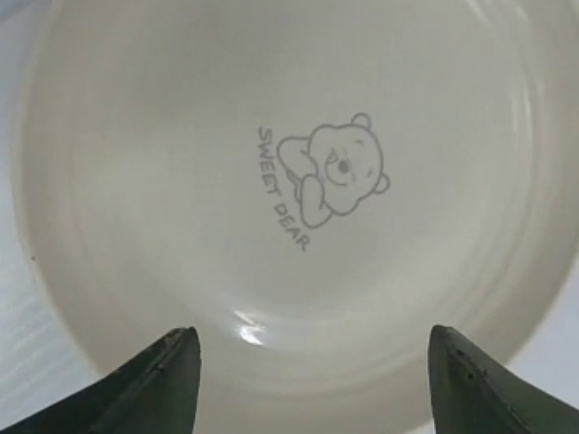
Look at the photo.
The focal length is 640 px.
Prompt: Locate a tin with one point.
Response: No tin in view, so I can't say.

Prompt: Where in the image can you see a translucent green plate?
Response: I can't find the translucent green plate in this picture.

Prompt: Straight-line distance, the spot at pixel (5, 202) to the spot at pixel (409, 111) in millimeters? No need to be exact.
Response: They're about 145 mm apart.

Prompt: Can the camera see the plate right now? (Y/N)
Response: Y

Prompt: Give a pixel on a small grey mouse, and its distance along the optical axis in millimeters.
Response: No small grey mouse in view, so I can't say.

